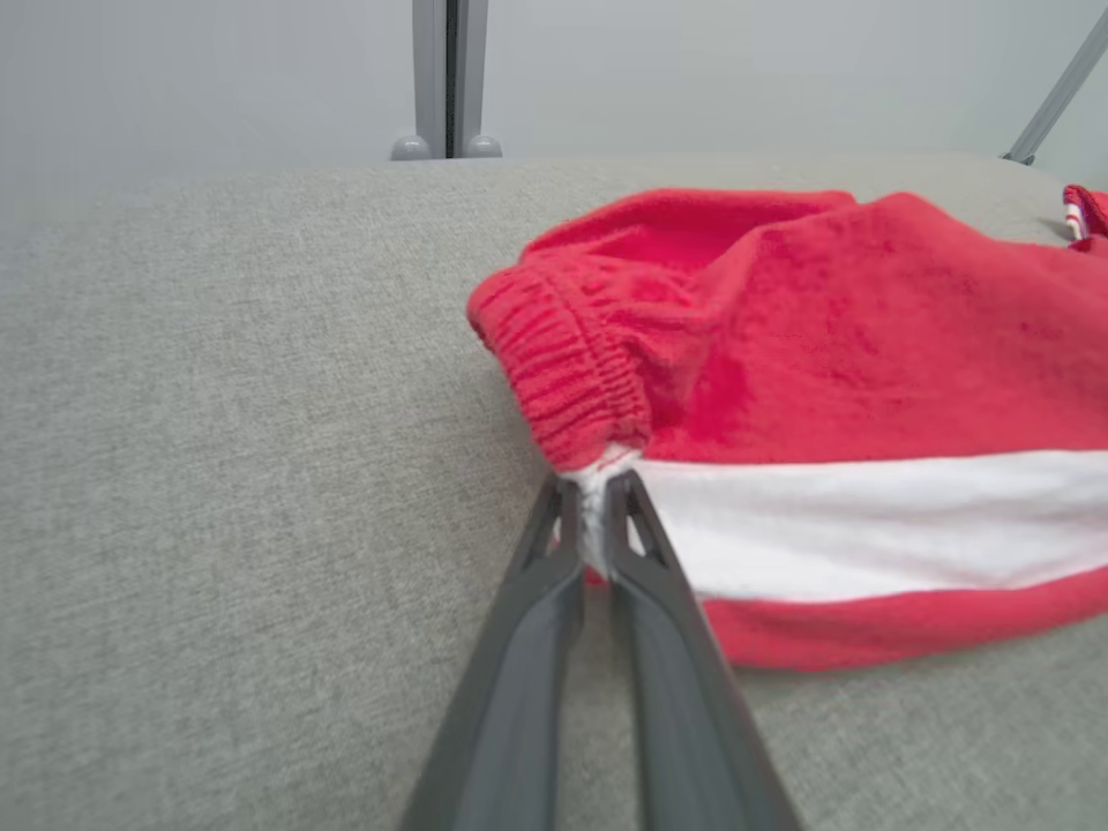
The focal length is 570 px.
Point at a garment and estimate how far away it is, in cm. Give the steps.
Position in the image: (921, 407)
Opposite edges: (906, 194), (906, 657)
Span in the image = 657 − 194 = 463 px
Physical span ≈ 11.1 cm
Distance = focal length × physical span ÷ span in the image = 570 × 11.1 ÷ 463 = 13.7 cm
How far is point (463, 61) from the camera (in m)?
0.539
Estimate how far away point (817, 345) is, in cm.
13.5
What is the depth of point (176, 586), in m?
0.114
